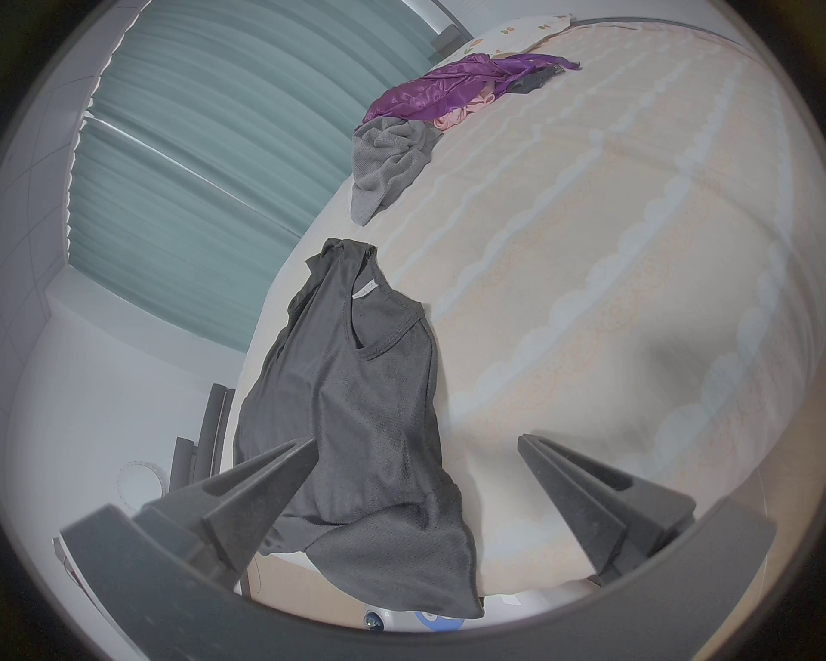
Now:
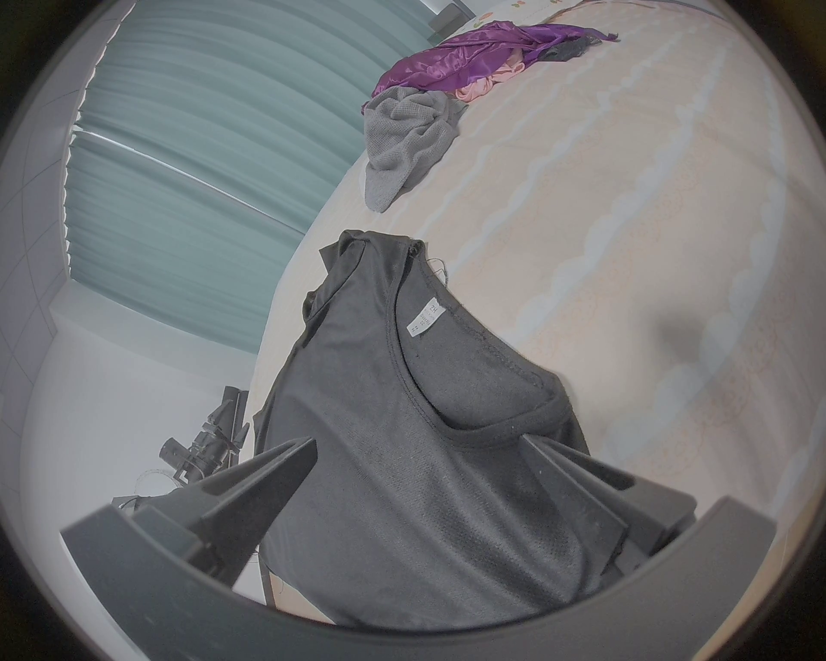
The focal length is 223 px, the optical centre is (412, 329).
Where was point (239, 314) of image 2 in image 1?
[231, 313]
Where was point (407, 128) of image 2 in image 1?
[385, 155]
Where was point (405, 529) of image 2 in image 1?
[346, 463]
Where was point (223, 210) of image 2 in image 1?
[223, 210]
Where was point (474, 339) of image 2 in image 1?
[404, 321]
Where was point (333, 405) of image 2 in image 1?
[308, 379]
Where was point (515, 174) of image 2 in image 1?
[454, 200]
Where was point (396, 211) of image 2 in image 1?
[372, 226]
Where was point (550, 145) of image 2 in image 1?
[484, 175]
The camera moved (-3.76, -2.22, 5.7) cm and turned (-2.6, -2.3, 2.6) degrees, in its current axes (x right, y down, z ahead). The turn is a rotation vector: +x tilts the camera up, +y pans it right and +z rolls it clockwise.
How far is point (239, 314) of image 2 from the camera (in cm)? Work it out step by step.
Match in image 1: (231, 313)
Lens distortion: too large to triangulate
Depth: about 185.7 cm
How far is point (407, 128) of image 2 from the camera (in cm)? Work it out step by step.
Match in image 1: (385, 155)
Lens distortion: too large to triangulate
Depth: about 24.2 cm
